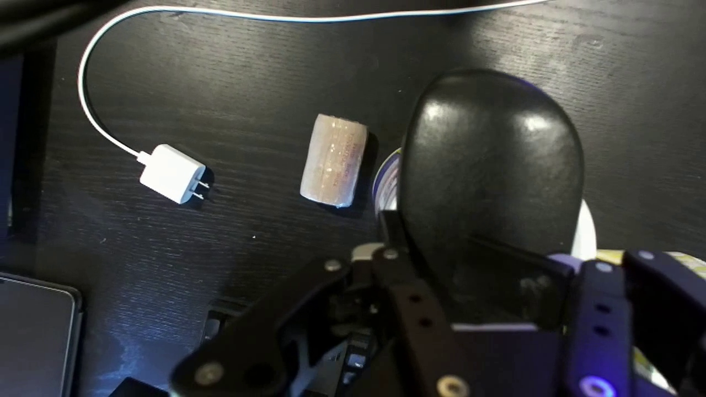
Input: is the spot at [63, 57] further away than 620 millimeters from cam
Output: no
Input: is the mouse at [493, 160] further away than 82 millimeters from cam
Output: yes
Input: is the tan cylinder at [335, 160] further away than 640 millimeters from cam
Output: no
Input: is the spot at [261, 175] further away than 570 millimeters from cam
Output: no
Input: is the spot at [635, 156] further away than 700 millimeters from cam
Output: no
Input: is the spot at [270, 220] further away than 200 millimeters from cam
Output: yes
